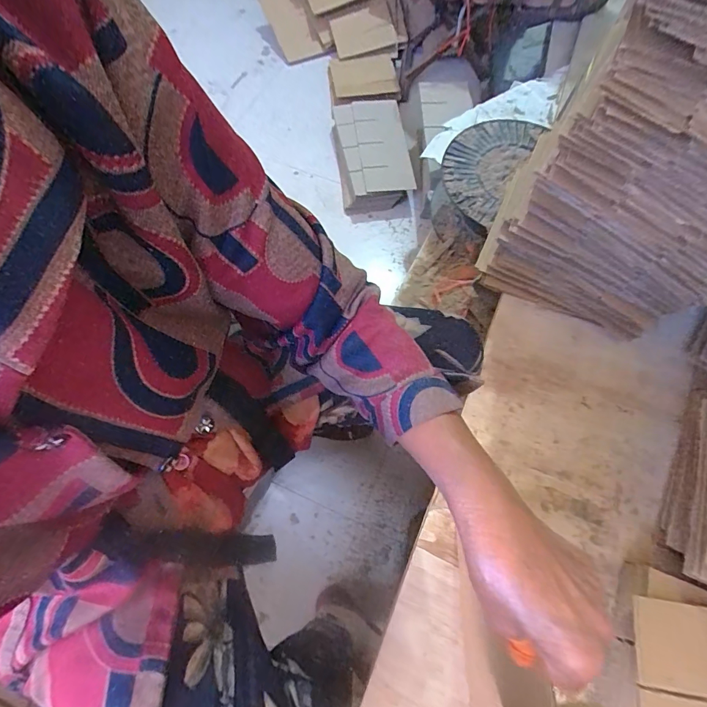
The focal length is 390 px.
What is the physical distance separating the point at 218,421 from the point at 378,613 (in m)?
0.558

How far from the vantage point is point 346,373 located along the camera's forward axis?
1.027 ft

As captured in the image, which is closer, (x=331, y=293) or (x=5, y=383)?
(x=5, y=383)

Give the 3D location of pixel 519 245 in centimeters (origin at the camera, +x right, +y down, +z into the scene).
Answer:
(21.5, -14.0, 50.6)

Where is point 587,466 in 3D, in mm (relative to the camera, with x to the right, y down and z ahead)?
(292, 141, 489)

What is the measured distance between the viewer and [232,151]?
22.1cm

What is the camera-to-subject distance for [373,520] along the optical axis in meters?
0.767

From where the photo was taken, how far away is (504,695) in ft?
1.049

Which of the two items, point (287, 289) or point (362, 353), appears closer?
point (287, 289)

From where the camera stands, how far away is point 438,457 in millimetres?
266

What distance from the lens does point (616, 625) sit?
415 millimetres

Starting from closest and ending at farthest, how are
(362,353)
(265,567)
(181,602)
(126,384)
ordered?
1. (126,384)
2. (362,353)
3. (181,602)
4. (265,567)

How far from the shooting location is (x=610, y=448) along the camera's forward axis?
49.8 cm

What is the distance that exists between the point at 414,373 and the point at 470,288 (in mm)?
413

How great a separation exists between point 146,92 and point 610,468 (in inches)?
22.83

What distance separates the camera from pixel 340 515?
771mm

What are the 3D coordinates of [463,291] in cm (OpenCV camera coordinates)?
(18.7, -10.5, 66.4)

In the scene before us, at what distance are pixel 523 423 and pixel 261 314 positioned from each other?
0.381 metres

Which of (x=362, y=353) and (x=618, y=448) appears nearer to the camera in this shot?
(x=362, y=353)

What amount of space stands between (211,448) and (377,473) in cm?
52.4

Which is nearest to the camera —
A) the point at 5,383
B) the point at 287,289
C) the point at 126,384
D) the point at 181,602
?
the point at 5,383

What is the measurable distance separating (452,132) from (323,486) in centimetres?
77.5

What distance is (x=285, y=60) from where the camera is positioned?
4.011ft
